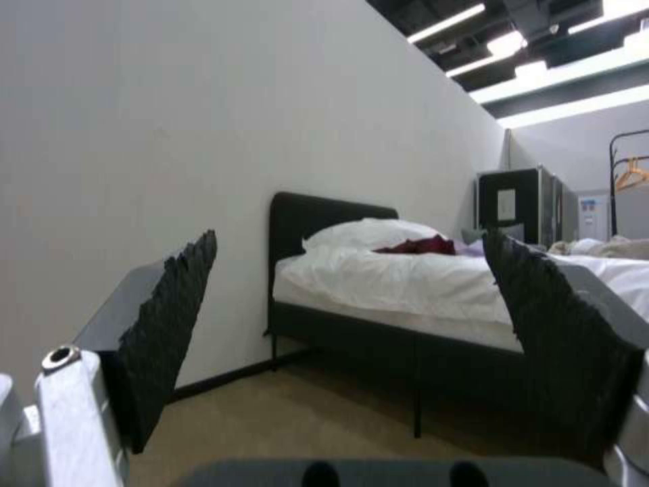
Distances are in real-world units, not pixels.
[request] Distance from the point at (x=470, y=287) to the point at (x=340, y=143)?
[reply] It comes to 1462 millimeters.
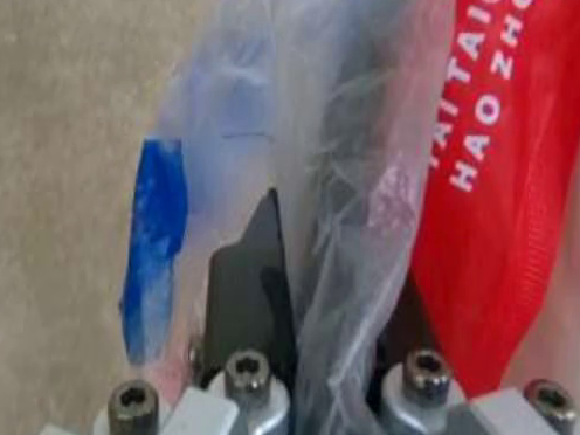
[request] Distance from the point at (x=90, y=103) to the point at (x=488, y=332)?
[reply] It comes to 600 millimeters.
